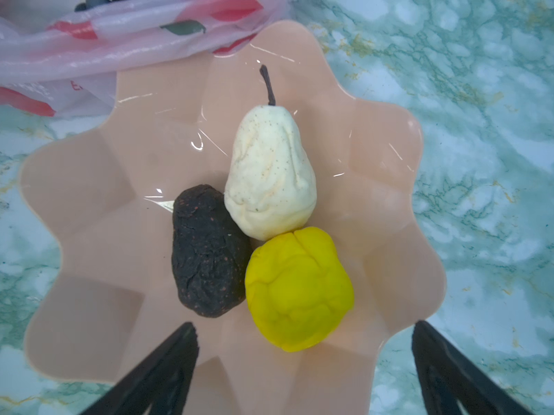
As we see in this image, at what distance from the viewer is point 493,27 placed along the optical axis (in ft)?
0.700

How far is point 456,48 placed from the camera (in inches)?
8.38

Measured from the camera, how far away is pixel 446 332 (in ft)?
0.637

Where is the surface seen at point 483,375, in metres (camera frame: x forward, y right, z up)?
(0.066, 0.063, -0.048)

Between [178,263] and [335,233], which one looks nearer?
[178,263]

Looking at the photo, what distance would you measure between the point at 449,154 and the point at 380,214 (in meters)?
0.107

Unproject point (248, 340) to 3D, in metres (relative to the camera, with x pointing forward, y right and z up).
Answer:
(0.175, -0.020, -0.091)

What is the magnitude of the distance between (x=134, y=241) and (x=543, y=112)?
0.387m

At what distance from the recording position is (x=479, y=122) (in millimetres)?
207

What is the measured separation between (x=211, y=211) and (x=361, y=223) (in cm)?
11.2

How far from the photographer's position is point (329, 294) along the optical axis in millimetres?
129

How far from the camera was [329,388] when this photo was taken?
143mm

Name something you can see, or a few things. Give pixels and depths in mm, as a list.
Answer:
- plate [71,214]: 160 mm
- lemon [298,287]: 129 mm

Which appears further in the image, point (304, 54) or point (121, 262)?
point (121, 262)

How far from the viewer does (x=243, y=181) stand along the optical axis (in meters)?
0.141

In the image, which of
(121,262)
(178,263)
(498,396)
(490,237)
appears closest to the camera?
(498,396)

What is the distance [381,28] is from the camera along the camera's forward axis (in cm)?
21.6
